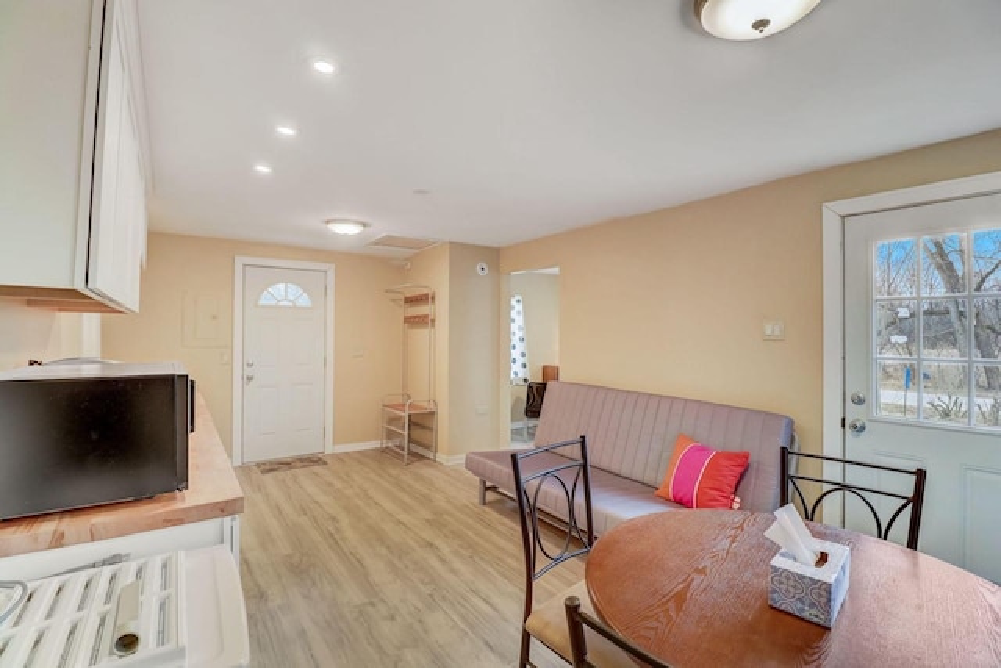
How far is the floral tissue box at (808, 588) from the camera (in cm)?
107.8
